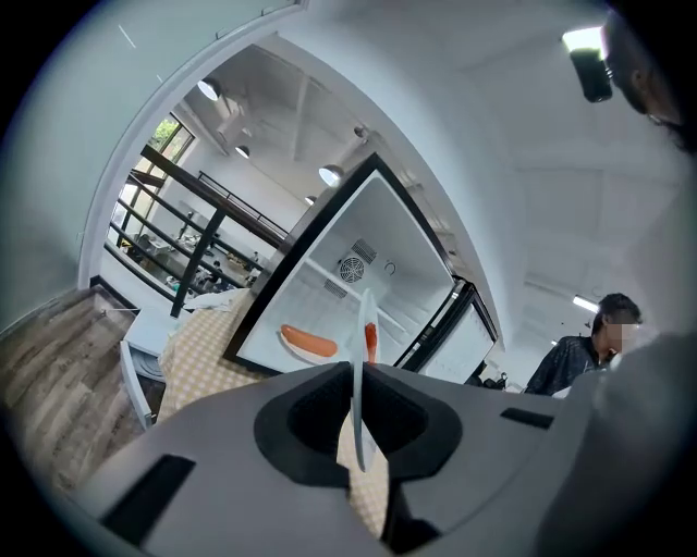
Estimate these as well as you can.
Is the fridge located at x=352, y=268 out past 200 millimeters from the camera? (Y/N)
Y
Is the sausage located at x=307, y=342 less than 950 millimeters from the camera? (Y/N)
Y
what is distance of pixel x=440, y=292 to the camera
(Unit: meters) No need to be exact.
0.44 meters.
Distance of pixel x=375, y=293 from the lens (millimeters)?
About 582 millimeters from the camera.
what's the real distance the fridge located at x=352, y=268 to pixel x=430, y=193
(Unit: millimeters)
approx 1397 millimeters
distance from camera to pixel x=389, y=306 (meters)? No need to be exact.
That's 0.56 meters.
